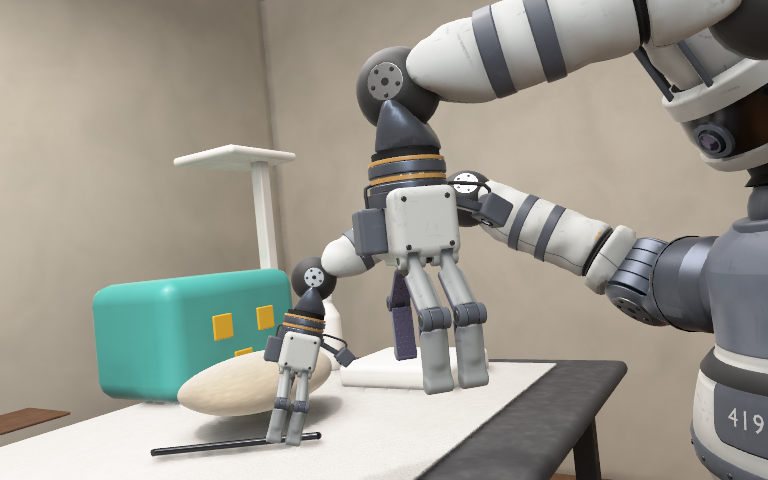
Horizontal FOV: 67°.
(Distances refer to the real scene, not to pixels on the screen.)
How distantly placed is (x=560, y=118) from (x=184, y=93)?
6.382ft

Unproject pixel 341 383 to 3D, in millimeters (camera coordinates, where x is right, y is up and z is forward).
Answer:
(-138, -467, 1900)

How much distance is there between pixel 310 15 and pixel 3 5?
162.6 cm

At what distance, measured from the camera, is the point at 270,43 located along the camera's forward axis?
3.668m

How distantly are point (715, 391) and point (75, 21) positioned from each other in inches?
114.07

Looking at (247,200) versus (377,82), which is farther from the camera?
(247,200)

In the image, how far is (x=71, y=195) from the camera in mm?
2537

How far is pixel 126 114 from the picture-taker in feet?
9.209

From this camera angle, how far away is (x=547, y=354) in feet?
9.272

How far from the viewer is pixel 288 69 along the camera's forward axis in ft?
11.812

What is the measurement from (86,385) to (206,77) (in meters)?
1.732

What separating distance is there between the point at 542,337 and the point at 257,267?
1673 millimetres

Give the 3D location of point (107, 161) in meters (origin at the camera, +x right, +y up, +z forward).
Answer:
(-1.278, 0.363, 2.698)

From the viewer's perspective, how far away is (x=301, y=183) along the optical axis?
11.744 feet

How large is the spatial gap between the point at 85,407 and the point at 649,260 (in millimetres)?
2476

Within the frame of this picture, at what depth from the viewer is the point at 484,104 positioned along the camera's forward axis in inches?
116.01

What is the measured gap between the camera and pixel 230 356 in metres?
2.040

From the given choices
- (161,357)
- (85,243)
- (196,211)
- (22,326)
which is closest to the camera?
(161,357)

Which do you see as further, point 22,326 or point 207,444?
point 22,326

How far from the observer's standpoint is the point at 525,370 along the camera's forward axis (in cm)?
186.0

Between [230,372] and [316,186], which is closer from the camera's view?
[230,372]

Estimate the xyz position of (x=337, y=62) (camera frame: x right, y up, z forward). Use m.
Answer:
(-0.271, 1.036, 3.407)

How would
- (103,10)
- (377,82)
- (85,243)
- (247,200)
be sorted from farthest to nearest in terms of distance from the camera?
(247,200) > (103,10) > (85,243) > (377,82)
